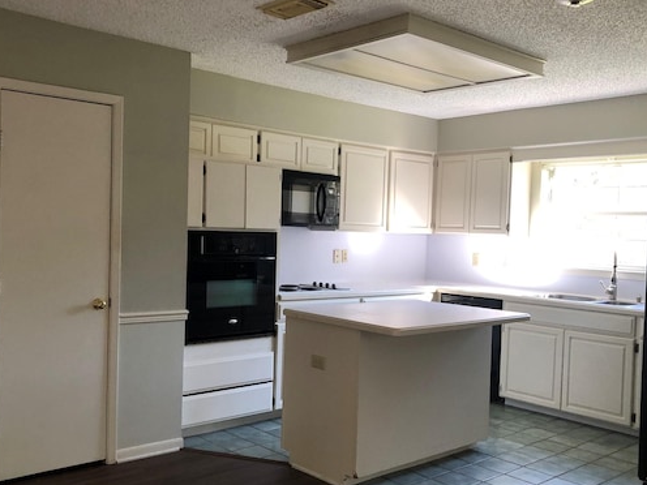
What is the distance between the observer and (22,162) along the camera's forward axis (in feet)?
10.5

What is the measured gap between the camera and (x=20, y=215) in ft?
10.5

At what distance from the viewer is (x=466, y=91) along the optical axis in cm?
472

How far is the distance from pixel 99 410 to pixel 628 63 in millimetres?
3616

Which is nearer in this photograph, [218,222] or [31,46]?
[31,46]

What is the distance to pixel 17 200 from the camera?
320 centimetres

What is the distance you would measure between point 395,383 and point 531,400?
6.34 ft

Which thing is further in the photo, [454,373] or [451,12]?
[454,373]

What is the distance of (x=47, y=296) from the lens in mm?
3323

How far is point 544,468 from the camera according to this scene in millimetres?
3788

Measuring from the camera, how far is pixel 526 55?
369 centimetres

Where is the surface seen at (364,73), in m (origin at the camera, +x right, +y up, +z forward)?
(0.24, 0.98, 3.80)

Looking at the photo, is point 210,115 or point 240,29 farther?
point 210,115

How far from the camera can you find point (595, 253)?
17.4 feet

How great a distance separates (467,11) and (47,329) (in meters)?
2.61

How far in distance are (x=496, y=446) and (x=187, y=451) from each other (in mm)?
1944

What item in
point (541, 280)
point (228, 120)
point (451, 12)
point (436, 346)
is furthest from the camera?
point (541, 280)

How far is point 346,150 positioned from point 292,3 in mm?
2375

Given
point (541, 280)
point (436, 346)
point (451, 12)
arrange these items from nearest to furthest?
point (451, 12) < point (436, 346) < point (541, 280)

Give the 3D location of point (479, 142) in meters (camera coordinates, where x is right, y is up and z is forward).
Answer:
(1.35, 0.87, 5.71)

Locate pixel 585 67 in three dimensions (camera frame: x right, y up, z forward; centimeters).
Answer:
(157, 105, 398)

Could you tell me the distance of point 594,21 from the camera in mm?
3127

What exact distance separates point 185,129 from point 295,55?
0.80m
